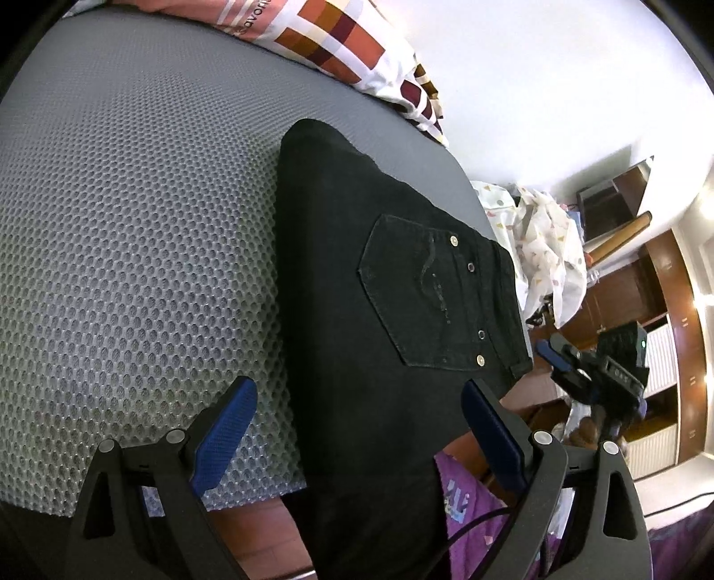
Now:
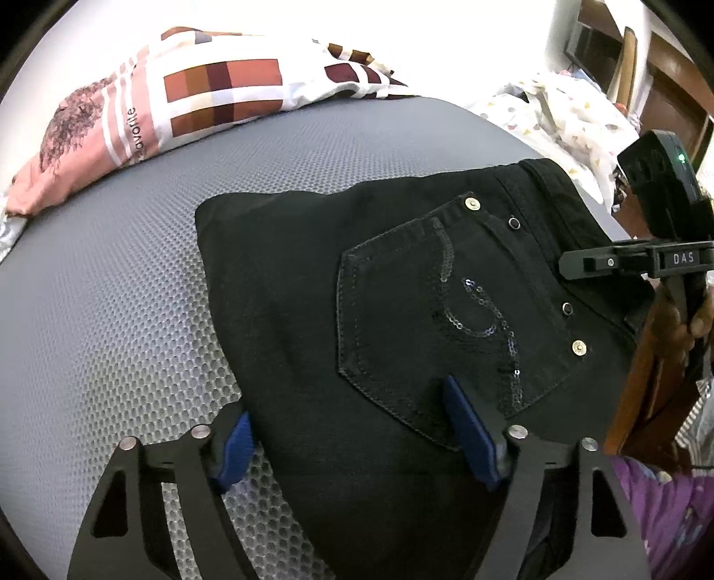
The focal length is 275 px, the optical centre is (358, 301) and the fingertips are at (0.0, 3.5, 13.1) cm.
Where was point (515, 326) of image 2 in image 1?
[451, 319]
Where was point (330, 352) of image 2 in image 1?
[356, 258]
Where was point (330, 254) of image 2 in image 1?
[374, 208]
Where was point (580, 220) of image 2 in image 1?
[510, 293]
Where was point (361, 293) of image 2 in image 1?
[383, 240]
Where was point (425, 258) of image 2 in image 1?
[419, 248]
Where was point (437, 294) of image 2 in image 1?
[419, 271]
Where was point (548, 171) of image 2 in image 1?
[506, 256]
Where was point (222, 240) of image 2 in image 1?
[330, 158]
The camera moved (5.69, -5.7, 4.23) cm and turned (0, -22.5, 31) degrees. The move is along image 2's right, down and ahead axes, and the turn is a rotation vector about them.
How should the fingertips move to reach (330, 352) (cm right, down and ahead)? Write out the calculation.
In image 1: (356, 258)
Lens distortion: small
With the camera's turn undone = (356, 258) rotated by (0, 22.5, -31) degrees = (440, 233)
Disparity in y = 233 - 352 = -119 px
Pixels from centre = 233 - 301 = -68 px
Depth = (focal length · move down - pixels from centre · move ahead) / disparity = (275 · (-5.7) - (-68) · 4.23) / (-119) = (-1567.5 - (-287.64)) / (-119) = -1279.86 / (-119) = 10.8 cm
Right of the camera = (x - centre x) · depth / focal length = (330 - 358) · 10.8 / 275 = -1.1 cm
Down from the camera = (y - centre y) · depth / focal length = (352 - 301) · 10.8 / 275 = 2.0 cm
Offset = (right, down, depth) - fingertips = (-1.1, 2.0, 10.8) - (0.0, 3.5, 13.1) = (-1.1, -1.5, -2.3) cm
Is that point where the fingertips would close? no
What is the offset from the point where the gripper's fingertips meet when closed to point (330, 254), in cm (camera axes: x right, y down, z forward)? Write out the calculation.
In image 1: (374, 208)
Lens distortion: small
With the camera's turn undone = (374, 208) rotated by (0, 22.5, -31) degrees = (428, 177)
Disparity in x = 428 - 330 = 98 px
Pixels from centre = 428 - 358 = 70 px
Depth = (focal length · move right - pixels from centre · move ahead) / disparity = (275 · 5.69 - 70 · 4.23) / 98 = (1564.75 - 296.1) / 98 = 1268.65 / 98 = 12.9 cm
Right of the camera = (x - centre x) · depth / focal length = (330 - 358) · 12.9 / 275 = -1.3 cm
Down from the camera = (y - centre y) · depth / focal length = (254 - 301) · 12.9 / 275 = -2.2 cm
Offset = (right, down, depth) - fingertips = (-1.3, -2.2, 12.9) - (0.0, 3.5, 13.1) = (-1.3, -5.7, -0.2) cm
Is that point where the fingertips would close? no
